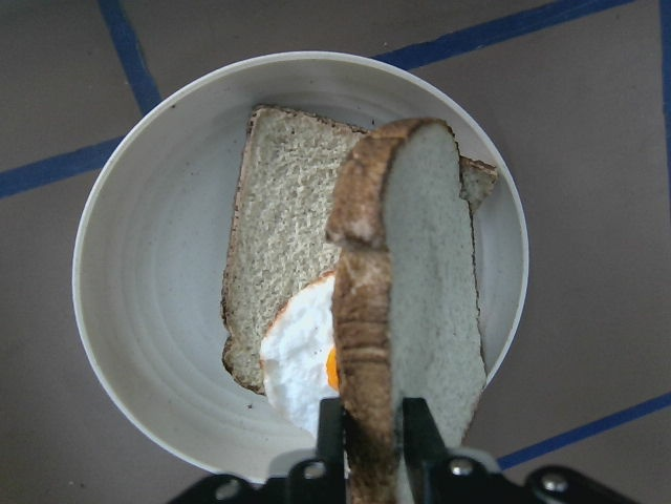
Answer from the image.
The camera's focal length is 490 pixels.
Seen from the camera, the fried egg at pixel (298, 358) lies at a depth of 9 inches.
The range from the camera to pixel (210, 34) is 8 inches.
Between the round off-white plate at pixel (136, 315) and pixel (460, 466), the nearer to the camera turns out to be pixel (460, 466).
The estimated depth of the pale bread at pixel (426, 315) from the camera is 6 inches.
